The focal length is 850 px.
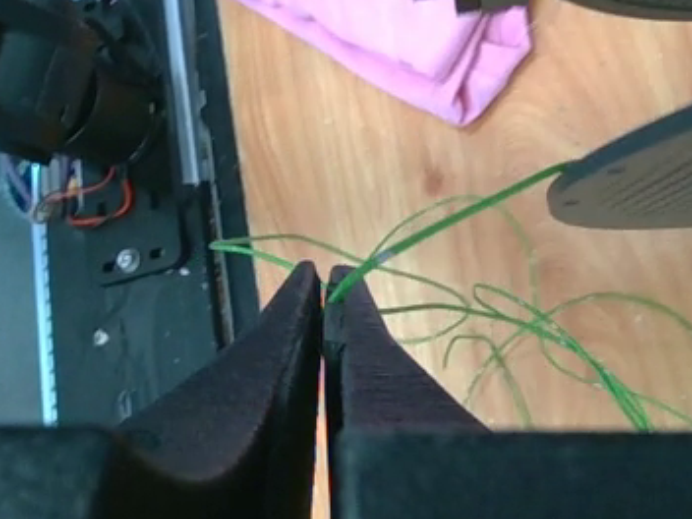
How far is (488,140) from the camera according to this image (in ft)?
1.453

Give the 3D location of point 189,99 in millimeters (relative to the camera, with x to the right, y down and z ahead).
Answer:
(-98, -102, 528)

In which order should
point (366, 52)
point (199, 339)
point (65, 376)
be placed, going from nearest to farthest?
point (366, 52), point (199, 339), point (65, 376)

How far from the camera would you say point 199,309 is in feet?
1.654

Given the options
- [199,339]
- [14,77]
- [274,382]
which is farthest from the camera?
[199,339]

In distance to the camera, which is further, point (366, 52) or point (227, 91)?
point (227, 91)

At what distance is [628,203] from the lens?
163 millimetres

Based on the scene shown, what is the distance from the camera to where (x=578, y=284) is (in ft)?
1.364

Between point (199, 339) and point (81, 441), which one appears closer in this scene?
point (81, 441)

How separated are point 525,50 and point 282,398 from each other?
37.6 centimetres

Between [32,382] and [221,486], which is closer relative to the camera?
[221,486]

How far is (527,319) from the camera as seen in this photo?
0.424m

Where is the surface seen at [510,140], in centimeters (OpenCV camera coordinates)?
(8.6, -6.3, 43.8)

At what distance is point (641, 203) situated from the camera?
164mm

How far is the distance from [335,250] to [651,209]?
310 millimetres

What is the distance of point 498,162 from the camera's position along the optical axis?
1.442 feet

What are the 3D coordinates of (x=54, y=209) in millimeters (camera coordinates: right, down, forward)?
(-191, -34, 556)

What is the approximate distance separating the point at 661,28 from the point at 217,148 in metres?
0.264

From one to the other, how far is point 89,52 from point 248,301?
0.164 meters

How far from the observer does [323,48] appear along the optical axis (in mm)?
483

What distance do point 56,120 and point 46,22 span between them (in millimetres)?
51

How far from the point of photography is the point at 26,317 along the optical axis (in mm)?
557

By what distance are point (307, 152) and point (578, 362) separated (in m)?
0.191
